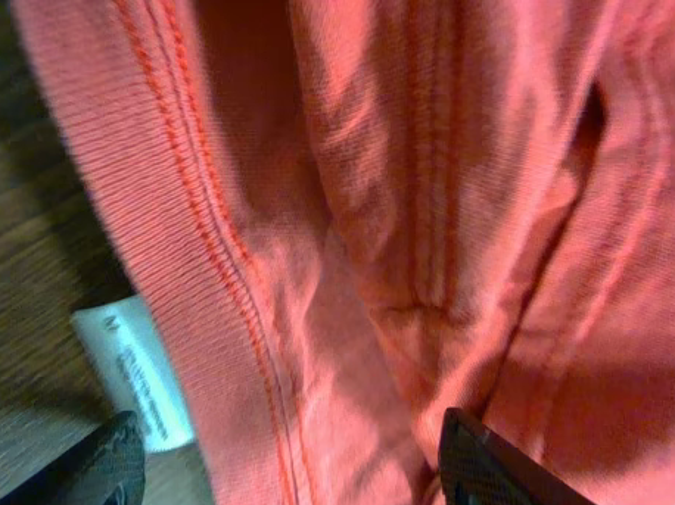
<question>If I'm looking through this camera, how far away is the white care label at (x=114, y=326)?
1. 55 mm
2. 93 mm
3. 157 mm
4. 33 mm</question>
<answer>2.</answer>
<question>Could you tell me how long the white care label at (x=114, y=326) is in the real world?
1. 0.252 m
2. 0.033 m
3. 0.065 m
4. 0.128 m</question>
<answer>2.</answer>
